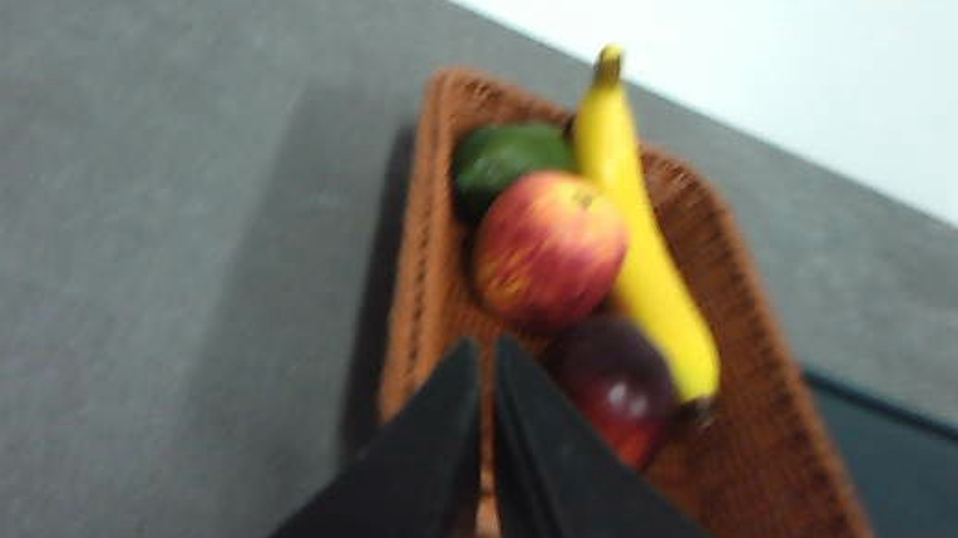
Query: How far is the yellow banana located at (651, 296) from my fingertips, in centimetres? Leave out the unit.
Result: 29.8
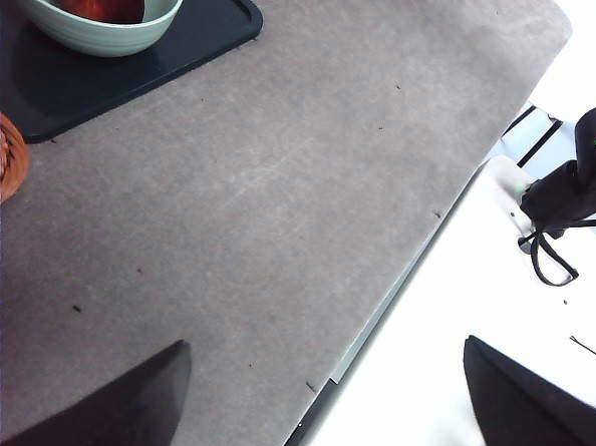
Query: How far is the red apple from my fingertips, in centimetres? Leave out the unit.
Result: 33.0
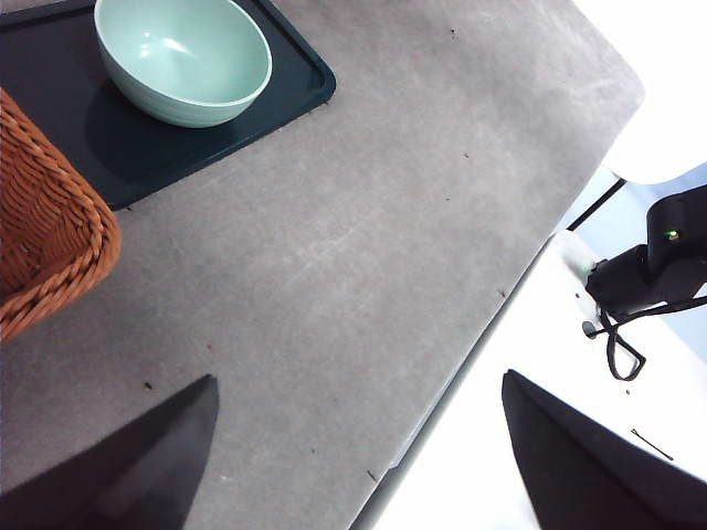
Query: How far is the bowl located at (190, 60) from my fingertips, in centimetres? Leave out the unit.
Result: 38.0
